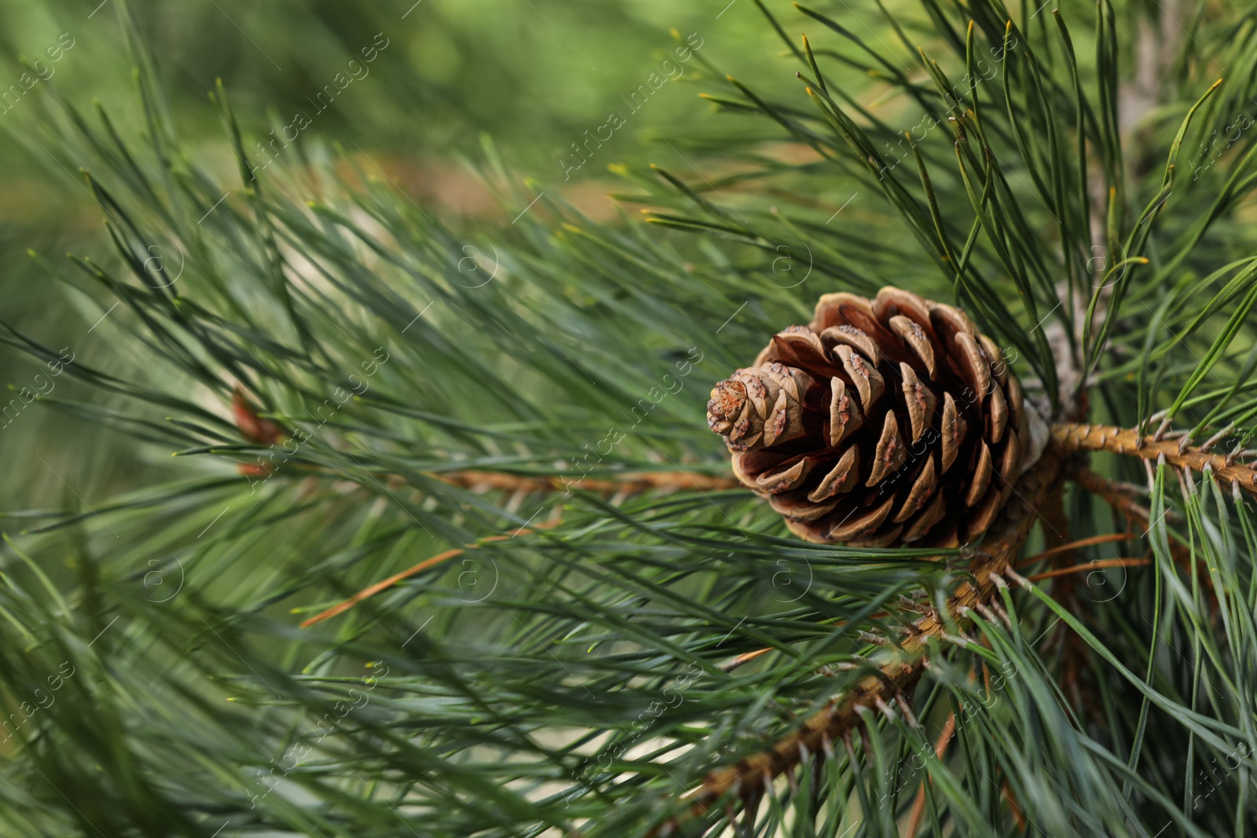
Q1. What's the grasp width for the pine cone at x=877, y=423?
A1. My estimate is 4.7 centimeters.

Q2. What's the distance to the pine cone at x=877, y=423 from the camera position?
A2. Maybe 21.3 centimeters.

